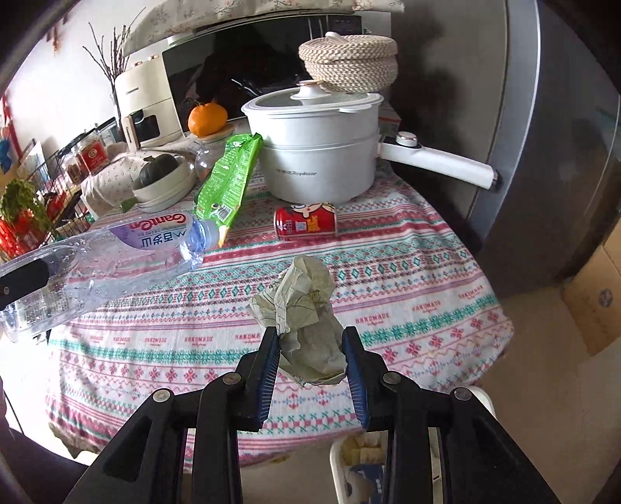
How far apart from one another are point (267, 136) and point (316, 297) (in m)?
0.286

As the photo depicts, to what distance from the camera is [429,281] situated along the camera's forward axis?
283mm

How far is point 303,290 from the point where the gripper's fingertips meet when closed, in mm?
31

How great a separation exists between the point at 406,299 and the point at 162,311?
1.079ft

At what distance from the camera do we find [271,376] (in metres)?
0.091

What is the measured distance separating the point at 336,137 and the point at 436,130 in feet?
1.127

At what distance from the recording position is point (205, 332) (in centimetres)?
27.1

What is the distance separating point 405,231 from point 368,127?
0.168 metres

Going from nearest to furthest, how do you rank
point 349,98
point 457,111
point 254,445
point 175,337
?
point 254,445
point 175,337
point 349,98
point 457,111

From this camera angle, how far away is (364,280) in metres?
0.297

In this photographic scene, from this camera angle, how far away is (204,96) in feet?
1.285

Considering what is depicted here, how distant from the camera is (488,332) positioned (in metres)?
0.216

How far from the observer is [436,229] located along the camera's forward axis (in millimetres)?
354

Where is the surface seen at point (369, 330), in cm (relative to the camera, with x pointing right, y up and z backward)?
(6.3, -6.5, -25.5)

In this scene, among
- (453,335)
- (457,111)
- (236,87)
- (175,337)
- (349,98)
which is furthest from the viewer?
(236,87)

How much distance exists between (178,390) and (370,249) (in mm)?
310

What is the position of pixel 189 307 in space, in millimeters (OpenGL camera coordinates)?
(-168, -48, -294)

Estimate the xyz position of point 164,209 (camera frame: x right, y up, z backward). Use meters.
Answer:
(-0.331, 0.141, -0.450)

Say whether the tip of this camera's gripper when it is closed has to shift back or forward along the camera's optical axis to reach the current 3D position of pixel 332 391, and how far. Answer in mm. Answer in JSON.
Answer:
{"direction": "forward", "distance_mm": 88}

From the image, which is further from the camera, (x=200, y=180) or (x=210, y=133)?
(x=200, y=180)

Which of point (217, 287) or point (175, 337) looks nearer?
point (175, 337)

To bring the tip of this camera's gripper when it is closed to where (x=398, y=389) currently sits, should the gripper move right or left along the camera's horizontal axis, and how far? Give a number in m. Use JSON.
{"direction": "right", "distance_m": 0.028}

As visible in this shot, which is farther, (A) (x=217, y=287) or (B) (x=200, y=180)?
(B) (x=200, y=180)

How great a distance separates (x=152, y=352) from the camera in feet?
0.823

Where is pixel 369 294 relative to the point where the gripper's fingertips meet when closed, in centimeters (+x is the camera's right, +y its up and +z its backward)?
(6.8, 1.1, -15.6)

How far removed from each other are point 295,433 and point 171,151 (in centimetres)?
68.9

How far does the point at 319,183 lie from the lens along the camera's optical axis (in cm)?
34.8
